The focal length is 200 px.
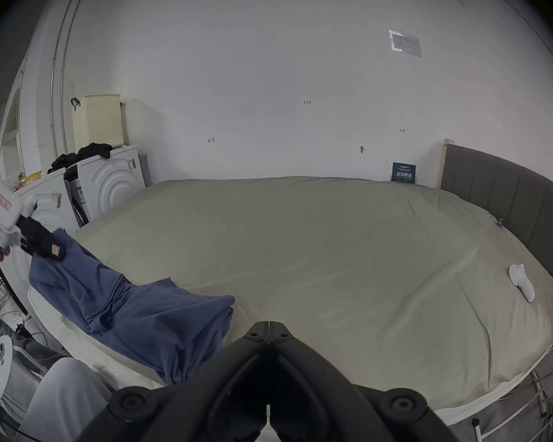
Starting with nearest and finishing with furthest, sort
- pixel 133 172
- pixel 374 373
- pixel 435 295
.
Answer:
pixel 374 373, pixel 435 295, pixel 133 172

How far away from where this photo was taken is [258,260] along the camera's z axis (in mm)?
420

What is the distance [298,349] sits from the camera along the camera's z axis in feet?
0.239

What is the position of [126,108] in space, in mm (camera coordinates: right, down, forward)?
(-1242, -995, 1165)

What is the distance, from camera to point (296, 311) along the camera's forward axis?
29.4cm

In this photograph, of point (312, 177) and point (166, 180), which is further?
point (166, 180)

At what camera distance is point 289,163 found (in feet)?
4.010

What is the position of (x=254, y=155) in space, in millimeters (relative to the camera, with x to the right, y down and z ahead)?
(-140, -428, 1234)

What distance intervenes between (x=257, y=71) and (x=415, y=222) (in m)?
1.182

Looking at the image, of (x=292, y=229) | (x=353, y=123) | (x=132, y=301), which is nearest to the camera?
(x=132, y=301)

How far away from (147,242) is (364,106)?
50.88 inches

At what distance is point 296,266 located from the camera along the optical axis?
0.398 metres

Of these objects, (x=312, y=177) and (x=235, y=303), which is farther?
(x=312, y=177)

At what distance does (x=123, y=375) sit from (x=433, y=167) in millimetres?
1701

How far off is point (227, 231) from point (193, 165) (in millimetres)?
1003

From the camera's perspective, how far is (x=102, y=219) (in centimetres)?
73.0

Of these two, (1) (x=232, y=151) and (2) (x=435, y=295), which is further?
(1) (x=232, y=151)

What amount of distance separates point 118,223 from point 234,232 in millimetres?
572

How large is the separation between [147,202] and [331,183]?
3.150ft

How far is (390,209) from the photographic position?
2.153 feet

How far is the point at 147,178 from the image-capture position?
1.416 meters

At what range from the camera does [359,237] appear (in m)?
0.490

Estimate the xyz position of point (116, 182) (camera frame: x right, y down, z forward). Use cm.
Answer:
(-105.9, -28.2, 101.5)
